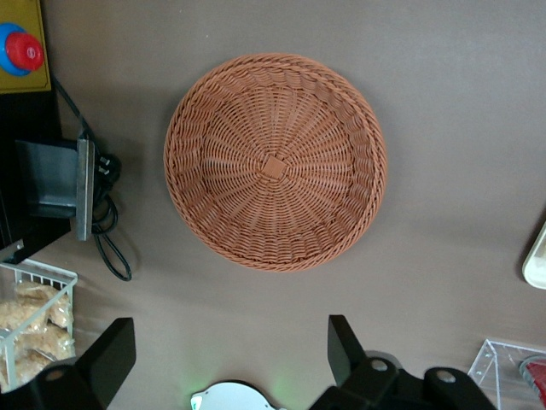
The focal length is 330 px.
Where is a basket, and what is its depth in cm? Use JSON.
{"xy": [275, 157], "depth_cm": 46.5}
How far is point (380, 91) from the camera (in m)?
0.43
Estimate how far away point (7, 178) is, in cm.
42.4
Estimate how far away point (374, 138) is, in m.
0.39
